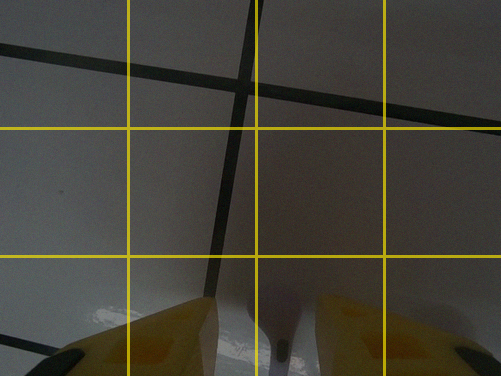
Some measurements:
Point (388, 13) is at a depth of 9 centimeters.
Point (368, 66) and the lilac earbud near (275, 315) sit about 8 centimeters from each other.
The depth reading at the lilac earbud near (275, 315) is 11 centimeters.
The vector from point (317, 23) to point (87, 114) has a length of 8 centimeters.
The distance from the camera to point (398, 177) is 10 centimeters.
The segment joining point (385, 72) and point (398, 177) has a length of 3 centimeters.
